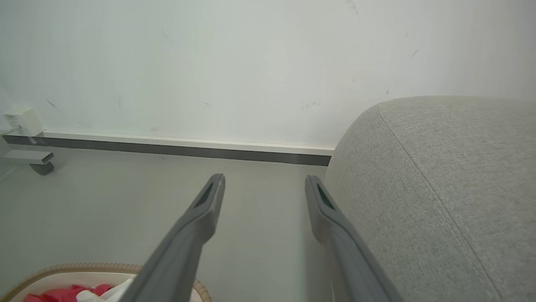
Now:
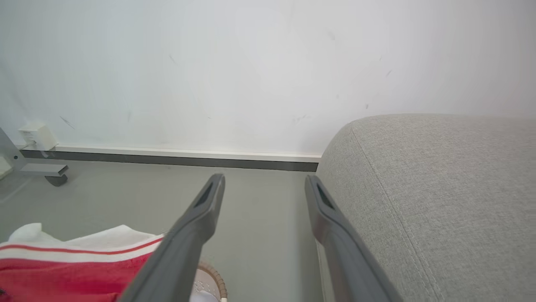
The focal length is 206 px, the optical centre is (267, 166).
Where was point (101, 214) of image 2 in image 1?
[86, 207]
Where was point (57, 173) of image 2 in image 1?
[41, 161]
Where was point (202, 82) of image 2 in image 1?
[198, 60]
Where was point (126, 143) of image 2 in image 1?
[116, 130]
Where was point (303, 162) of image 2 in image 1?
[312, 155]
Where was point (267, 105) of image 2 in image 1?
[272, 88]
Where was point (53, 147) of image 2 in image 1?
[41, 133]
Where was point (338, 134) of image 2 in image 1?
[358, 120]
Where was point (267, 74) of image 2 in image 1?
[272, 50]
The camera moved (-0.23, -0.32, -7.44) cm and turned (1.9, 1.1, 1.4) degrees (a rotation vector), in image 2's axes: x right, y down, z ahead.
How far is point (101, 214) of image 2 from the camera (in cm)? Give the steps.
Match in image 1: (86, 207)
Lens distortion: too large to triangulate
Estimated depth ≈ 61.2 cm
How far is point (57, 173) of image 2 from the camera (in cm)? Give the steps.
Match in image 1: (41, 161)
Lens distortion: too large to triangulate
Estimated depth ≈ 65.2 cm
